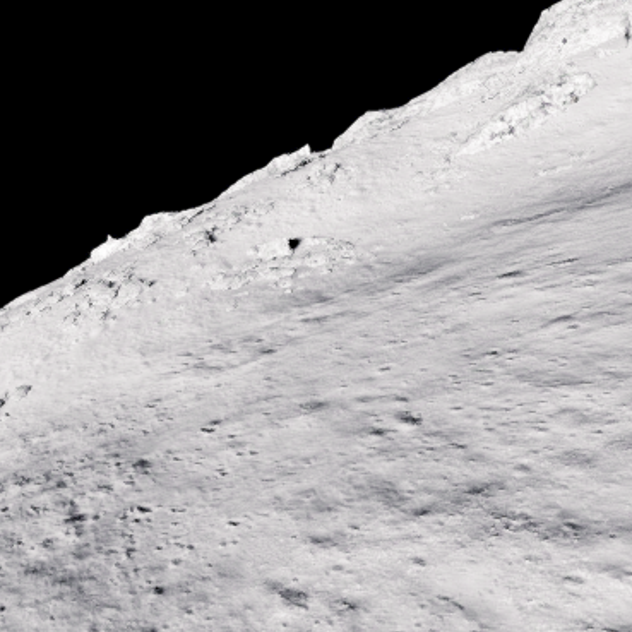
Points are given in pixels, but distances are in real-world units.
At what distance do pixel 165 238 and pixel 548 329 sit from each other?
41320mm

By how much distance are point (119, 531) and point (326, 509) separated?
6559mm

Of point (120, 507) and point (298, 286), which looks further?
point (298, 286)

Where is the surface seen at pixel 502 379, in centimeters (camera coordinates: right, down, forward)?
(532, 184, 1540)

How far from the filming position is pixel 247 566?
12234mm

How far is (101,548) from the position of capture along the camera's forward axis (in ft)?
49.2

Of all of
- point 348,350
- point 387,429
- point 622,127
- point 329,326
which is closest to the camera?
point 387,429

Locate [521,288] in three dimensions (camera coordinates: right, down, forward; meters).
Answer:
(7.77, -0.98, 20.62)

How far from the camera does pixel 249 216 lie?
1897 inches

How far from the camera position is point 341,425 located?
53.9 feet

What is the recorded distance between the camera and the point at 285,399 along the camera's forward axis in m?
19.8

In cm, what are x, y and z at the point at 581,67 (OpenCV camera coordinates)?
(2372, -2198, 4989)

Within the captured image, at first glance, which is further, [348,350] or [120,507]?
[348,350]

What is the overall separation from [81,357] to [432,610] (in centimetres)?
3249

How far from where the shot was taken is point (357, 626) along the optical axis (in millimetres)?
9698

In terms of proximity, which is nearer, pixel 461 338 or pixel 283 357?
pixel 461 338

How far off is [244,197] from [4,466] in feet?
111

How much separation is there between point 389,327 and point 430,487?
1053cm

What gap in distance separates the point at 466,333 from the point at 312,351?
23.1ft

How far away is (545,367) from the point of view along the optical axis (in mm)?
15094

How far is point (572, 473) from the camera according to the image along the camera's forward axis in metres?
11.2

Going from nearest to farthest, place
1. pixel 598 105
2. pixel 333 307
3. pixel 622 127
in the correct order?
pixel 333 307 → pixel 622 127 → pixel 598 105

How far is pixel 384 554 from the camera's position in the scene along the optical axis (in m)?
11.1
